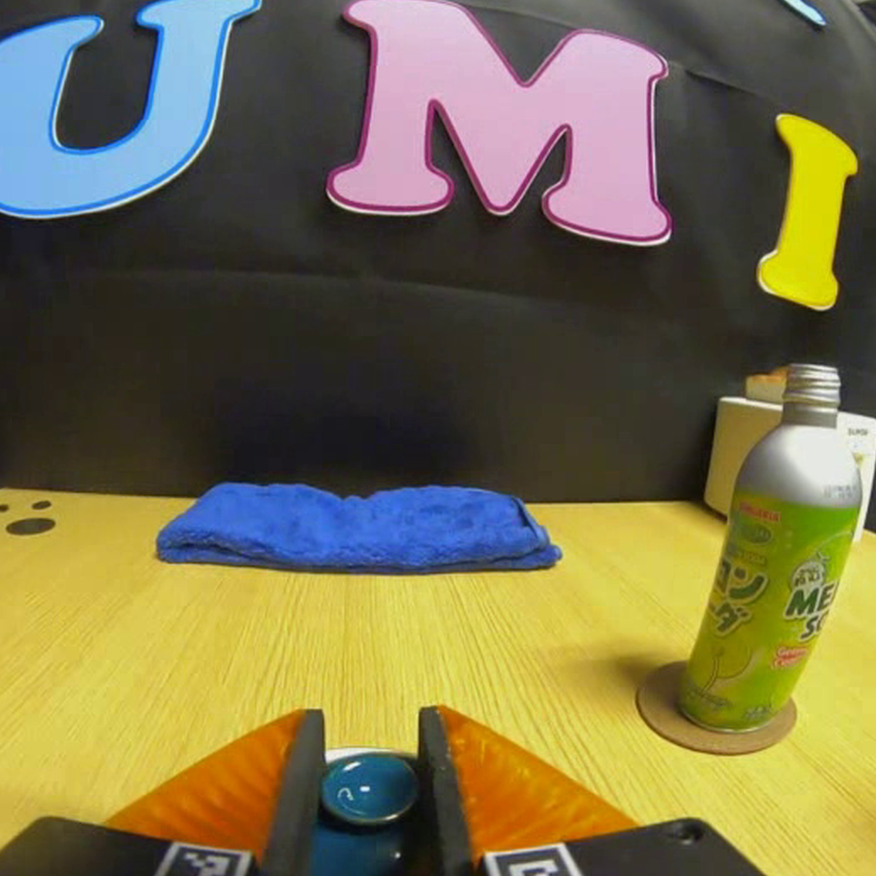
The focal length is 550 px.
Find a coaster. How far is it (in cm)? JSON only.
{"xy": [657, 696], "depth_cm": 24.0}
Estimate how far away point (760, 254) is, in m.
0.522
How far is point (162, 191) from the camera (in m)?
0.456
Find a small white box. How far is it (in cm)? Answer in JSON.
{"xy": [748, 417], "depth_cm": 55.2}
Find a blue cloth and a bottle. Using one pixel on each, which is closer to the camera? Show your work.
Blue cloth: at (410, 530), depth ≈ 47.8 cm
Bottle: at (800, 485), depth ≈ 17.0 cm
Compare the depths: 17.0 < 47.8
Closer to the camera: bottle
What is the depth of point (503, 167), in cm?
47.9
